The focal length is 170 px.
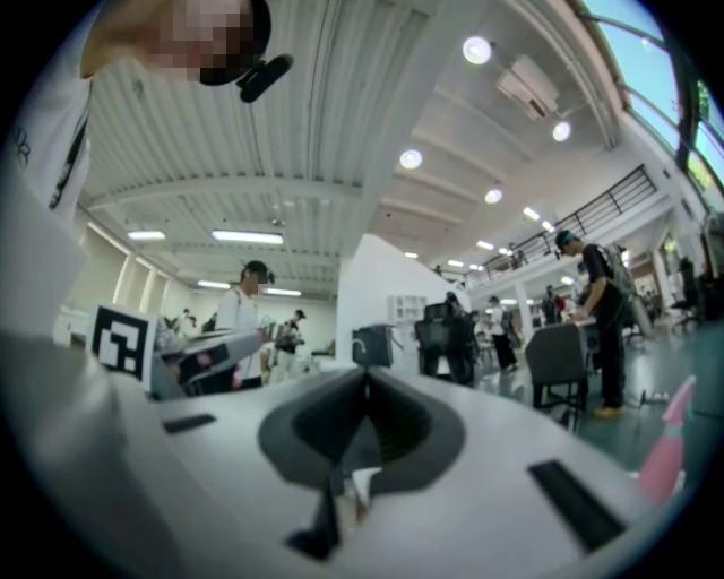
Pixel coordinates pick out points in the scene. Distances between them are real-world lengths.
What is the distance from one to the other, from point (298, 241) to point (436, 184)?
5.239 m

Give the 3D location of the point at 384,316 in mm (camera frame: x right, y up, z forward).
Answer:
(353, -770, 3767)

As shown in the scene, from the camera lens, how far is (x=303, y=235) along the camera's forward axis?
2869 millimetres

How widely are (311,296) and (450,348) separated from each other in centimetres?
453.9

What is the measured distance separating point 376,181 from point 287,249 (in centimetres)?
236.3

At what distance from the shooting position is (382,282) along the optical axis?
13.520 ft

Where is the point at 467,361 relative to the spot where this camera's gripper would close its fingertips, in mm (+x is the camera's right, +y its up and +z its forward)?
(989, -733, 1341)

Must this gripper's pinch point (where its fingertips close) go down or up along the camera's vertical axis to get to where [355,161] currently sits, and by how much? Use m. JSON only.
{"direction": "up", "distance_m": 1.342}

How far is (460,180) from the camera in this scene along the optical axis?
510.3 centimetres

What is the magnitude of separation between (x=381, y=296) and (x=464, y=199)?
5483mm

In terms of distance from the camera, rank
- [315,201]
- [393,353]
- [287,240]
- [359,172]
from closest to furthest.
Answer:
[359,172] → [315,201] → [393,353] → [287,240]

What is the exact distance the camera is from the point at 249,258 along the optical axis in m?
3.248

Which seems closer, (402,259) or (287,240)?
(287,240)

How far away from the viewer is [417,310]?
4.174 m

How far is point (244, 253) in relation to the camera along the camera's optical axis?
319.1 cm

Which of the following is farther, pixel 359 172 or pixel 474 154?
pixel 474 154

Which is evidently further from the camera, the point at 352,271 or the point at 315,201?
the point at 352,271

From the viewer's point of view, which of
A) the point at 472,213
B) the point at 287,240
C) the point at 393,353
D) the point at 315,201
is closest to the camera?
the point at 315,201

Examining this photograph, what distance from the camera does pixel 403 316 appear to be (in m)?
3.952

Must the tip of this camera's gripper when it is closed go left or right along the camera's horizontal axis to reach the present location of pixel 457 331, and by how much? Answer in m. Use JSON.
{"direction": "right", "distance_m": 0.844}

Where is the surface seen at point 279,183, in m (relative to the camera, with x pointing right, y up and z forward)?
(-1.024, 1.139, 1.668)

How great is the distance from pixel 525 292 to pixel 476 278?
233.5 centimetres

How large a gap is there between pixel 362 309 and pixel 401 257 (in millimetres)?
2017

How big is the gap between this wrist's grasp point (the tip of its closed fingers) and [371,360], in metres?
2.468

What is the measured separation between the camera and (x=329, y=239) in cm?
302.2

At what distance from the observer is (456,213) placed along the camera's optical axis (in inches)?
262.84

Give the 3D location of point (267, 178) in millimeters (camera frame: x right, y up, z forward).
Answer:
(-1195, 1233, 1646)
